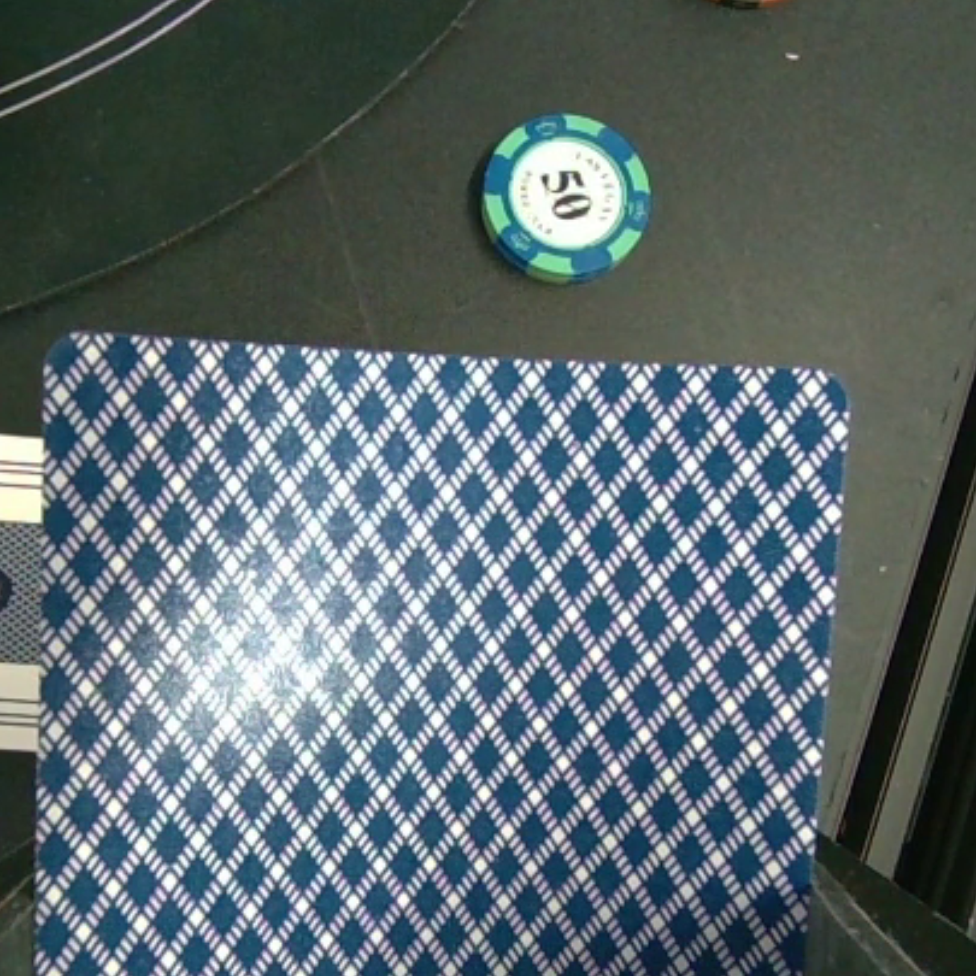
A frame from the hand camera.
Side to side, the width of the round teal chip located at (565, 184) is about 0.040 m.
